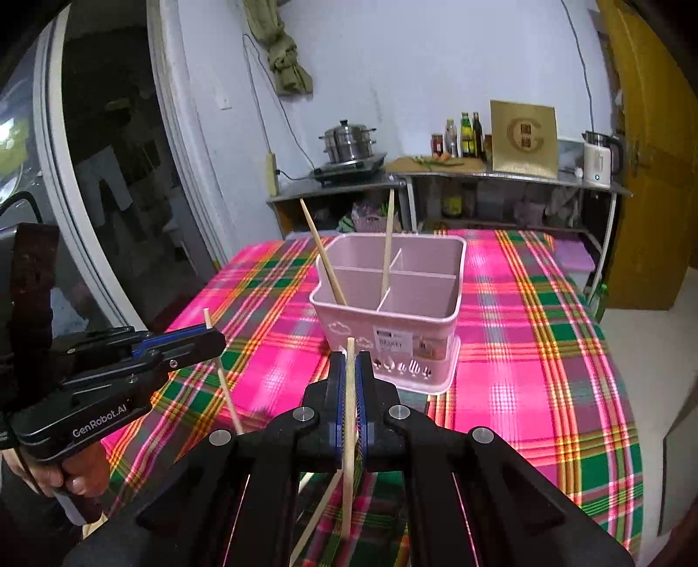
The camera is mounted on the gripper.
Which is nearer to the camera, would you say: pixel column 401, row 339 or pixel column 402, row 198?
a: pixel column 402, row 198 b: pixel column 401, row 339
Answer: b
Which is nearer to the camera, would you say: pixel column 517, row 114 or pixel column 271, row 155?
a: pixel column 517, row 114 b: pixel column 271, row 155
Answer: a
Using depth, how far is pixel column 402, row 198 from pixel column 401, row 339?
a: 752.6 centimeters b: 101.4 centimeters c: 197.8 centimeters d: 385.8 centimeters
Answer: b
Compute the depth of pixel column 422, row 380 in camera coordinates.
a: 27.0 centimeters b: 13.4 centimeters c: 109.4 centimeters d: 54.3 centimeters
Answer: a
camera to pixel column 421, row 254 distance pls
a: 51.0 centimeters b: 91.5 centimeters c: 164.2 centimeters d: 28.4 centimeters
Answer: d
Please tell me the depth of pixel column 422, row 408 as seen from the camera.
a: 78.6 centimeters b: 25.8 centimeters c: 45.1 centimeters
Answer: b
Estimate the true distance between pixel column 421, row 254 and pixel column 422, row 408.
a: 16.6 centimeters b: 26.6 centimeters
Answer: a
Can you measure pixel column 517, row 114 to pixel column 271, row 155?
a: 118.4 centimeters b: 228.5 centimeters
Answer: a
